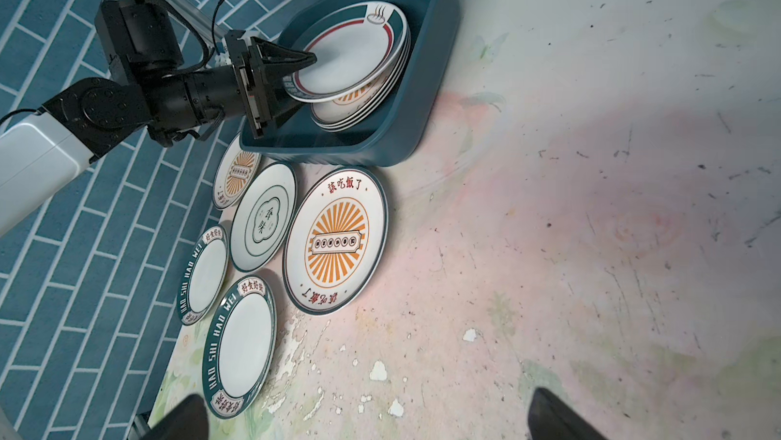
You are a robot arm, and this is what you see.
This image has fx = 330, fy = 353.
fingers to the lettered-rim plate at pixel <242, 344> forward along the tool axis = 299 mm
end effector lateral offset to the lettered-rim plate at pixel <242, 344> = 175 mm to the left
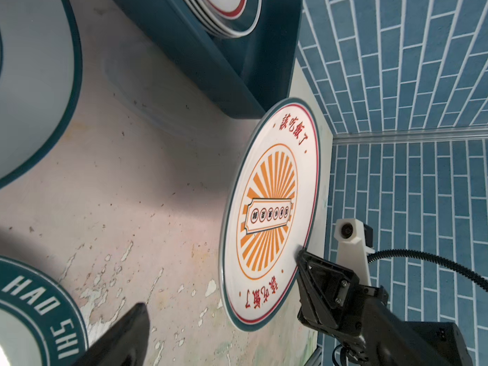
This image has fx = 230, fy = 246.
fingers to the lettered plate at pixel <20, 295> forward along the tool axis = 34 mm
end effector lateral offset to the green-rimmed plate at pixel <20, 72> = 141 mm to the left
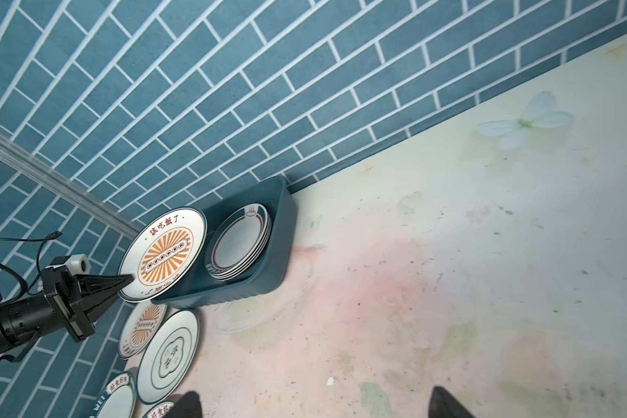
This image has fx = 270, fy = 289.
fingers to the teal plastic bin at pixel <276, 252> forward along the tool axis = 381 mm
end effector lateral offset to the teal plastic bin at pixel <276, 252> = 55 mm to the left
